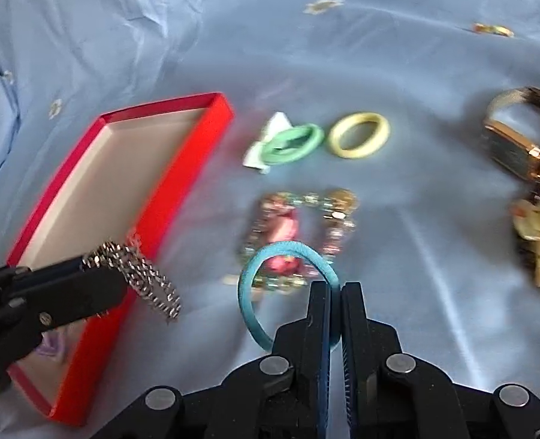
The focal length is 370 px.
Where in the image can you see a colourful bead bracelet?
(298, 232)

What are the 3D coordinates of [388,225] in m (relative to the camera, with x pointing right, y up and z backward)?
(0.061, -0.003, -0.184)

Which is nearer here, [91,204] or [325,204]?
[325,204]

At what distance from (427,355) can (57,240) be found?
1.194ft

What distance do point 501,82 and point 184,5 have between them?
478mm

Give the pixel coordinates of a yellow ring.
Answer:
[358, 135]

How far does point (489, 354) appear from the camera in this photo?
122 mm

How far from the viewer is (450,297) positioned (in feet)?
0.476

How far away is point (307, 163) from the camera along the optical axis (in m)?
0.240

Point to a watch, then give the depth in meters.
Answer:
(521,140), 0.148 meters

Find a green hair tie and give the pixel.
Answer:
(290,141)

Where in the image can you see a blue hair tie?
[262,283]

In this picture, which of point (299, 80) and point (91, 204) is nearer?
point (299, 80)

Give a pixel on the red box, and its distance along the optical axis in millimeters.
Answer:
[202,144], 291 millimeters

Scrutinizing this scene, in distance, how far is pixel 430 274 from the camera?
6.16 inches

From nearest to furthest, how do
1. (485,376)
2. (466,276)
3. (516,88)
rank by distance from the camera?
(485,376)
(466,276)
(516,88)

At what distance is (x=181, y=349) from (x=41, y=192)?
402mm

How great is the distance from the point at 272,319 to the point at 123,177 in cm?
24.1

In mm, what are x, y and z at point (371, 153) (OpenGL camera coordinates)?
(62, 40, -216)

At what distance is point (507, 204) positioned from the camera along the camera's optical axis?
156 millimetres

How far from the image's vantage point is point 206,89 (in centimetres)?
36.6

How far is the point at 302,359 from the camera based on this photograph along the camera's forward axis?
0.084 m

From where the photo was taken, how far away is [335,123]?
0.807 ft
